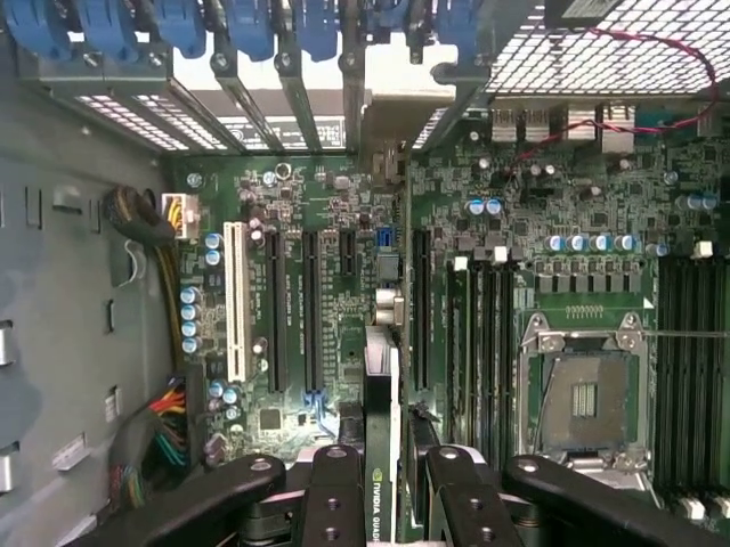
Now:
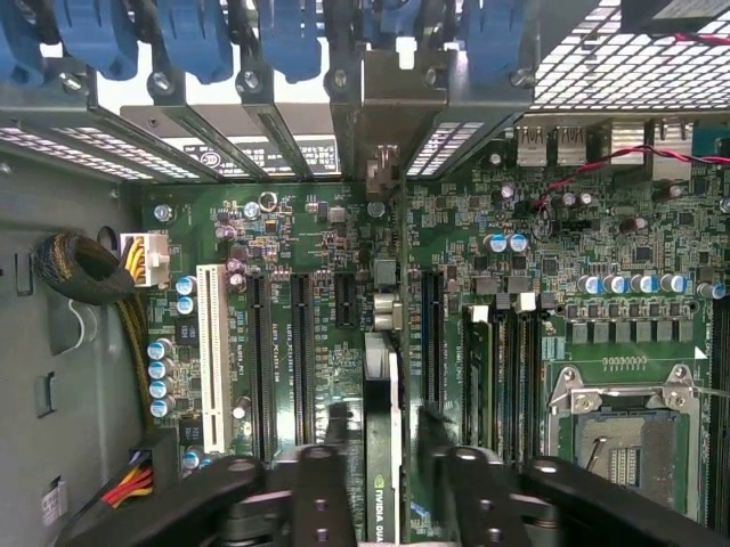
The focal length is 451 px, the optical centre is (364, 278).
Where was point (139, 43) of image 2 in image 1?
[207, 32]
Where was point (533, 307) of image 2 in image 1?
[505, 258]
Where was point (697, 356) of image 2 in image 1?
[645, 305]
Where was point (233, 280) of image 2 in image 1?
[254, 236]
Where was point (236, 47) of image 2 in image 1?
[276, 36]
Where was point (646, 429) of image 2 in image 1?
[602, 367]
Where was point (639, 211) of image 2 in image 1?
[595, 182]
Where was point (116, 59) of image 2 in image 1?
[192, 43]
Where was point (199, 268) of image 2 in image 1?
[225, 224]
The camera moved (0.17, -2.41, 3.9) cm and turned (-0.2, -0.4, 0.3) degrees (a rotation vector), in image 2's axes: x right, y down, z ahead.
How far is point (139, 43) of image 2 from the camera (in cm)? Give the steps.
Match in image 1: (207, 32)
Lens distortion: small
With the camera's turn undone = (207, 32) rotated by (0.2, 0.4, -0.3) degrees = (209, 31)
Shift in x = 209 - 139 = 70 px
Pixels from centre = 209 - 364 = -155 px
Depth = (focal length * move right - pixels from centre * move ahead) / shift = (451 * 0.17 - (-155) * 3.9) / 70 = (76.67 - (-604.5)) / 70 = 681.17 / 70 = 9.7 cm
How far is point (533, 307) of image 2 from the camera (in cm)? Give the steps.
Match in image 1: (505, 258)
Lens distortion: small
With the camera's turn undone = (505, 258) rotated by (0.2, 0.4, -0.3) degrees = (508, 256)
Shift in y = 256 - 307 = -51 px
Pixels from centre = 256 - 278 = -22 px
Depth = (focal length * move down - pixels from centre * move ahead) / shift = (451 * (-2.41) - (-22) * 3.9) / (-51) = (-1086.91 - (-85.8)) / (-51) = -1001.11 / (-51) = 19.6 cm
